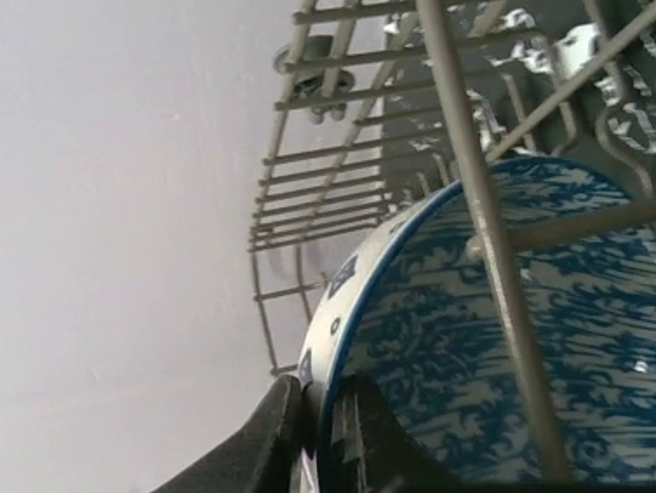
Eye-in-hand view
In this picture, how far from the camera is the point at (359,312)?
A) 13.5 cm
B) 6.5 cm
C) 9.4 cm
A
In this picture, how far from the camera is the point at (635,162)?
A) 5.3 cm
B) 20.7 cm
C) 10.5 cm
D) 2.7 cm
B
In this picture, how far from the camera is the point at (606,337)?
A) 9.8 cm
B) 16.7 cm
B
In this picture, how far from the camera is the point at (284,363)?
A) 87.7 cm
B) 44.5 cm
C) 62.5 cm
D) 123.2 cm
C
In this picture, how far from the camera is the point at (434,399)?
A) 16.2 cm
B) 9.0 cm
A
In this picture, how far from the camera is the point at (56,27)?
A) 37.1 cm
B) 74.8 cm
A
